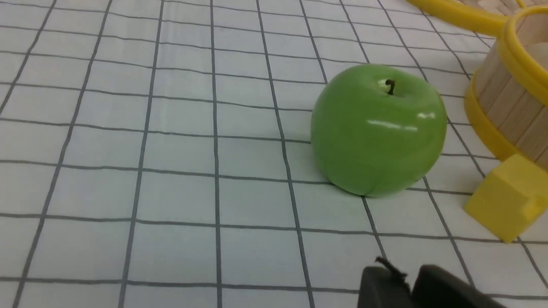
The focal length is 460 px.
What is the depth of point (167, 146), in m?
0.30
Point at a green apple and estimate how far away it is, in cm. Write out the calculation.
Pixel: (379, 113)
Opposite edges: (313, 110), (440, 153)
Apparent size = √((440 − 313)² + (153 − 110)²) = 134 px
True size ≈ 7.6 cm
Depth = focal length × true size ÷ apparent size = 460 × 7.6 ÷ 134 = 26.1 cm
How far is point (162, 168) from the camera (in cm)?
28.8
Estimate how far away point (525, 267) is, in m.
0.27
